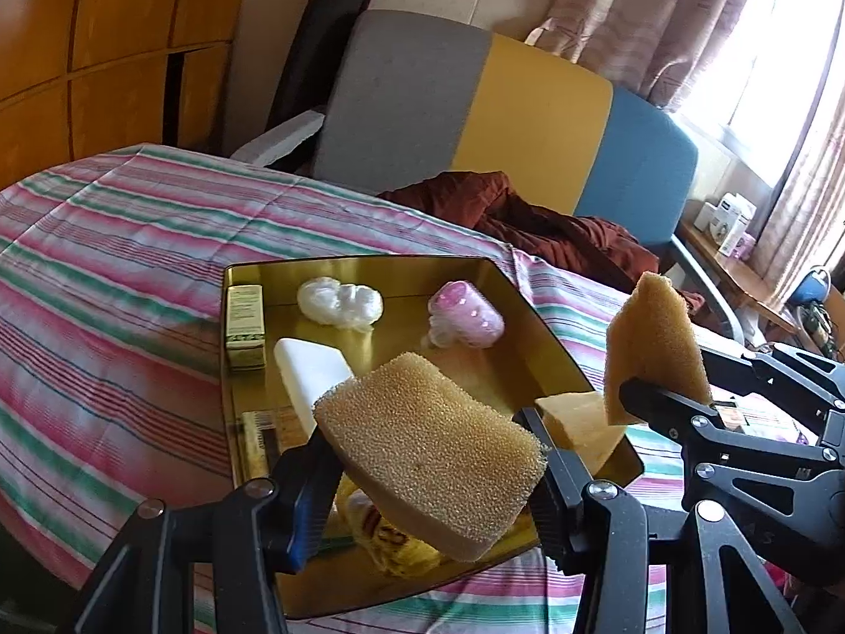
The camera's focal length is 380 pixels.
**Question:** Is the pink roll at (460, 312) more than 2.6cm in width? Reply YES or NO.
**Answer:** YES

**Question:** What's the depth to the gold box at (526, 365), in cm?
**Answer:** 37.1

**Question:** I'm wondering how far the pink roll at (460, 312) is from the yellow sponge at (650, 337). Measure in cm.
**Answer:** 18.2

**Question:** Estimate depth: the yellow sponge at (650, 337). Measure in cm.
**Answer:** 16.2

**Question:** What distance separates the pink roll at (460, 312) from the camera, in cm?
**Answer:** 32.5

